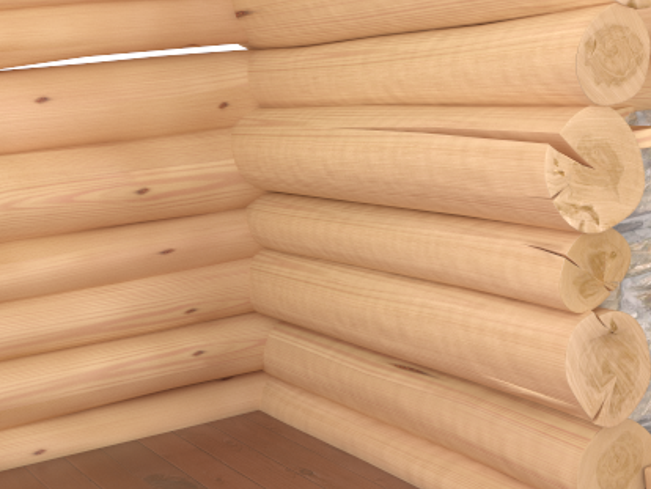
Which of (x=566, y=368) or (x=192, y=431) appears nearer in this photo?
(x=566, y=368)

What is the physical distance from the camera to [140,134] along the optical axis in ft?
24.8

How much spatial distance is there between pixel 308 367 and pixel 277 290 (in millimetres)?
450

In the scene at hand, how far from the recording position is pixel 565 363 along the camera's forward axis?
4.93m

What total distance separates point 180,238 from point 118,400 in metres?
0.89

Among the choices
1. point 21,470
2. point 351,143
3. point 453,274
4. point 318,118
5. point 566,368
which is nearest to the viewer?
point 566,368

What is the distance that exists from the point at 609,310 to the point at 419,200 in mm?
1138

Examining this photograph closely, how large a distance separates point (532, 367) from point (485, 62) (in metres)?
1.19

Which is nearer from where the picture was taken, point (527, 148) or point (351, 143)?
point (527, 148)

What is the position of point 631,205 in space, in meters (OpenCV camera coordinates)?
(1.11, -0.14, 5.01)

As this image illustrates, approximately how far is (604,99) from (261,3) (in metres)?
2.81

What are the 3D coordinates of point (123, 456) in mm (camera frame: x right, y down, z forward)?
(-991, 1047, 7293)

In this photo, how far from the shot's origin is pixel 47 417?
295 inches

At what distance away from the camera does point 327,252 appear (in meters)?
6.86

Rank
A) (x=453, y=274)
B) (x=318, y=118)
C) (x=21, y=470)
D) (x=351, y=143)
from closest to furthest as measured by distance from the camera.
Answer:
(x=453, y=274)
(x=351, y=143)
(x=318, y=118)
(x=21, y=470)

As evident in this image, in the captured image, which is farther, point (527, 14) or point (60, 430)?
point (60, 430)

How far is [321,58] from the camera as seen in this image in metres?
6.84

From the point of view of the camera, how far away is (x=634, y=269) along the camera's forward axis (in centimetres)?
515

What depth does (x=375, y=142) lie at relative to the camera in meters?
6.02

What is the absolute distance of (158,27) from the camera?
7.49 meters

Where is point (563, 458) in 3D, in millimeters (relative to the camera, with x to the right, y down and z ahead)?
(873, 783, 5141)

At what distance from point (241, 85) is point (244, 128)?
26cm

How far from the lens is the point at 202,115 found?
7.63 metres
